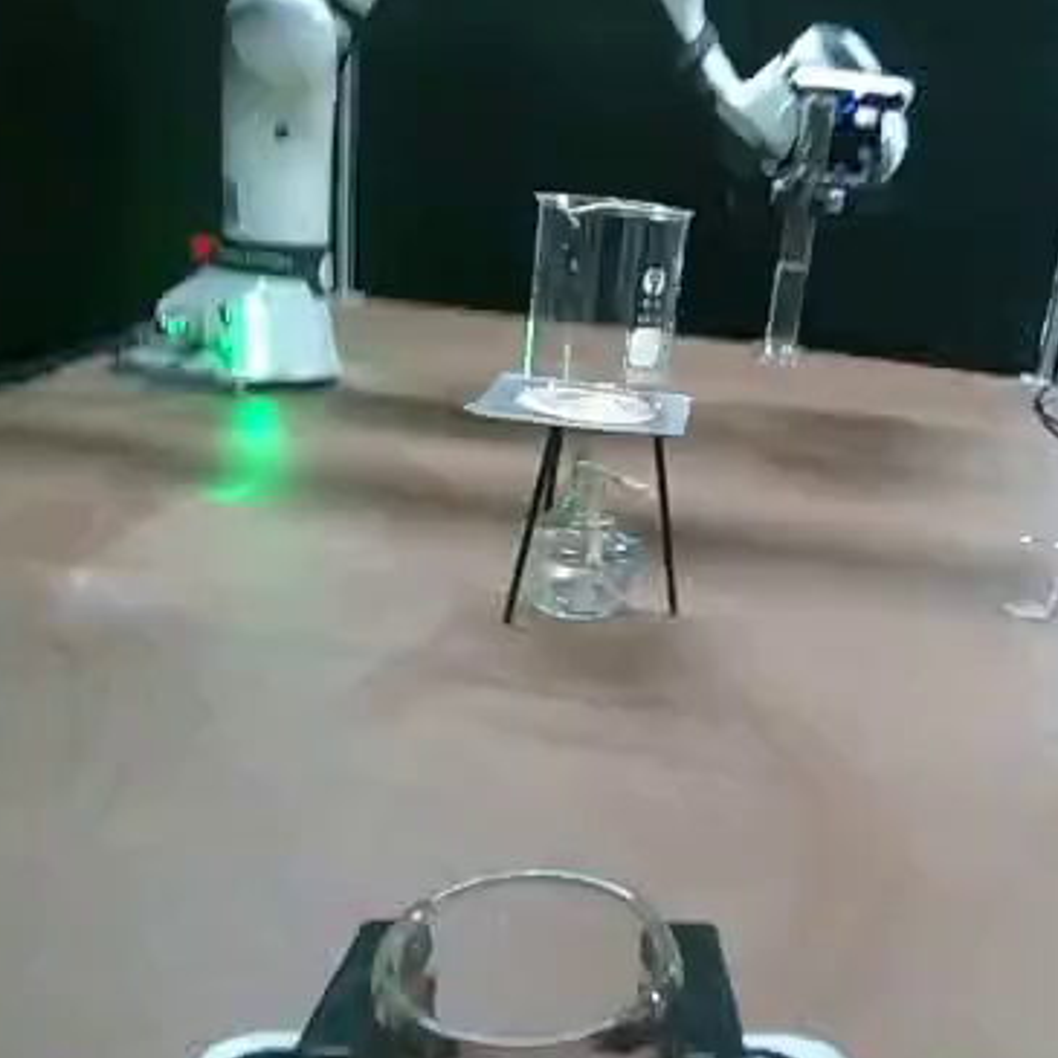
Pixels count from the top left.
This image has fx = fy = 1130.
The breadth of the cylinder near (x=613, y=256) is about 83 mm.
